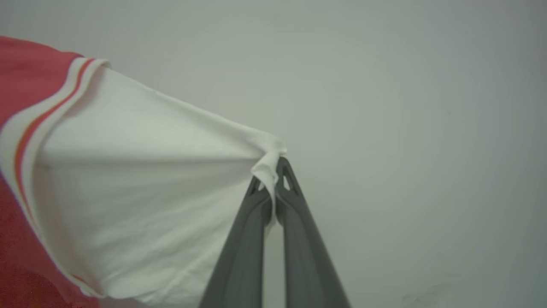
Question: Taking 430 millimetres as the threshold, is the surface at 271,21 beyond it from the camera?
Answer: No.

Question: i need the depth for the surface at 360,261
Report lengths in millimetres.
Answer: 275

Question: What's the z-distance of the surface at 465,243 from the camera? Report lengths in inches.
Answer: 11.3

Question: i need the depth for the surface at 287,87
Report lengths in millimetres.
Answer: 206

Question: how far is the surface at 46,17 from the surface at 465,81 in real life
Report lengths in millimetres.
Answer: 423

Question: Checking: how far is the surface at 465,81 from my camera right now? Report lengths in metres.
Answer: 0.229

